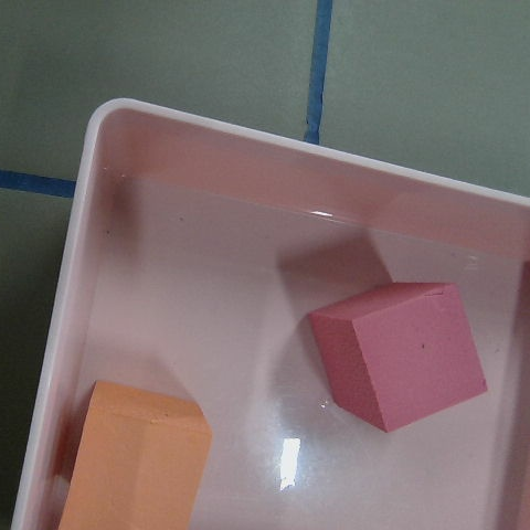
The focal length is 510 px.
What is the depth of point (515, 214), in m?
0.251
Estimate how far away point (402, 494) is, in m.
0.331
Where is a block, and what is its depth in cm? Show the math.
Location: (395, 342)
Edge pixels: (328, 376), (470, 332)
Span in the image = sqrt((470 - 328)**2 + (376 - 332)**2) = 149 px
Physical span ~ 8.3 cm
Depth = focal length * physical span / span in the image = 510 * 8.3 / 149 = 28.4 cm
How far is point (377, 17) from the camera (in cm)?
33.5
